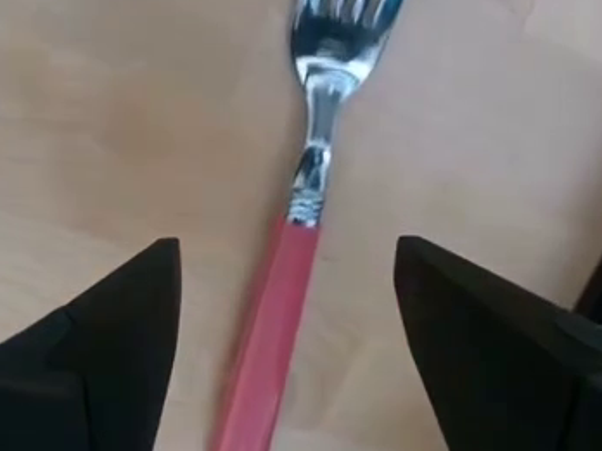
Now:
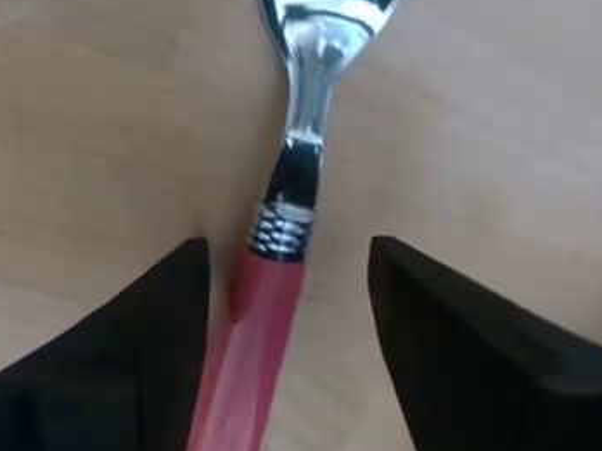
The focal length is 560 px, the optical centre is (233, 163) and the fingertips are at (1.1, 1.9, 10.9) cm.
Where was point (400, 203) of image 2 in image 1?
[390, 191]
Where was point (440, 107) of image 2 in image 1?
[411, 126]
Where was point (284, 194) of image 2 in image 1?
[304, 181]
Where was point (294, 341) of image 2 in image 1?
[312, 291]
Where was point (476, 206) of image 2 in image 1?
[442, 193]
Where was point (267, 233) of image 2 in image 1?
[293, 207]
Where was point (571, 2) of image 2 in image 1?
[498, 54]
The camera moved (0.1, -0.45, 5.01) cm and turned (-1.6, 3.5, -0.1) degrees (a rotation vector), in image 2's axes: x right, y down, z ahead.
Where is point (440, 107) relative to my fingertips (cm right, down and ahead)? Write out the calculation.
Same point in image 1: (411, 126)
Lens distortion: small
With the camera's turn undone = (411, 126) rotated by (1.6, -3.5, 0.1) degrees = (374, 111)
Disparity in x = 374 − 440 = -66 px
Pixels from centre = 374 − 233 = 141 px
Depth = (focal length × move right − pixels from centre × move ahead) / disparity = (560 × 0.1 − 141 × 5.01) / (-66) = (56 − 706.41) / (-66) = -650.41 / (-66) = 9.9 cm
Right of the camera = (x − centre x) × depth / focal length = (440 − 233) × 9.9 / 560 = 3.7 cm
Down from the camera = (y − centre y) × depth / focal length = (107 − 163) × 9.9 / 560 = -1.0 cm
From the fingertips = (right, down, depth) − fingertips = (3.7, -1.0, 9.9) − (1.1, 1.9, 10.9) = (2.6, -2.9, -1.0) cm
Between the fingers? no
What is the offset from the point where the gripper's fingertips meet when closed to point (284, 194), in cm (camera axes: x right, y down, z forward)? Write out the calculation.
Same point in image 1: (304, 181)
Lens distortion: small
With the camera's turn undone = (304, 181) rotated by (1.6, -3.5, 0.1) degrees = (269, 165)
Disparity in y = 165 − 194 = -29 px
Pixels from centre = 165 − 163 = 2 px
Depth = (focal length × move down − pixels from centre × move ahead) / disparity = (560 × (-0.45) − 2 × 5.01) / (-29) = (-252 − 10.02) / (-29) = -262.02 / (-29) = 9.0 cm
Right of the camera = (x − centre x) × depth / focal length = (284 − 233) × 9.0 / 560 = 0.8 cm
Down from the camera = (y − centre y) × depth / focal length = (194 − 163) × 9.0 / 560 = 0.5 cm
From the fingertips = (right, down, depth) − fingertips = (0.8, 0.5, 9.0) − (1.1, 1.9, 10.9) = (-0.3, -1.4, -1.9) cm
Between the fingers? no
